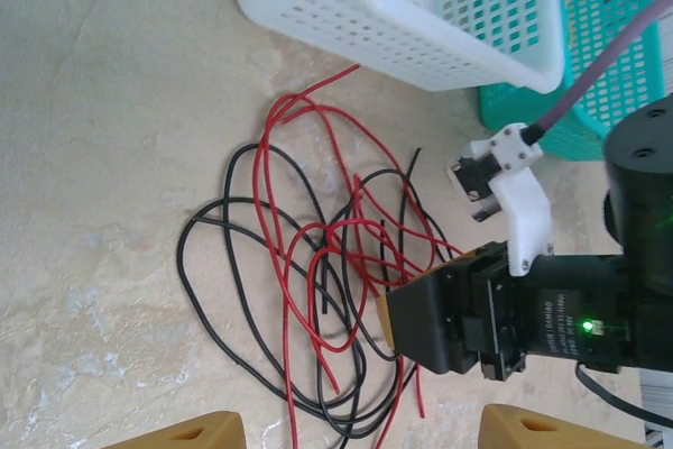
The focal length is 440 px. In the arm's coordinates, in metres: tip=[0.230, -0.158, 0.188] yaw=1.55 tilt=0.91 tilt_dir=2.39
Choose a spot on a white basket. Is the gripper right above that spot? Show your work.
White basket: at (438, 45)
Going straight down, the gripper lands at: (138, 376)
Offset right in the picture ≈ 0.115 m
Offset up in the picture ≈ 0.184 m
Picture right, in the arm's axes = (cos(yaw), sin(yaw)) = (cos(1.55), sin(1.55)) = (0.021, 1.000)
Picture up, in the arm's axes = (-sin(yaw), cos(yaw)) = (-1.000, 0.021)
Move = offset right × picture right + offset up × picture up = 0.115 × (0.021, 1.000) + 0.184 × (-1.000, 0.021) = (-0.182, 0.119) m
Goal = tip + move = (0.230, -0.158) + (-0.182, 0.119) = (0.048, -0.039) m
Distance to move = √((-0.182)² + 0.119²) = 0.217 m
Lined up (within 0.02 m)? 0.217 ≥ 0.02, so no
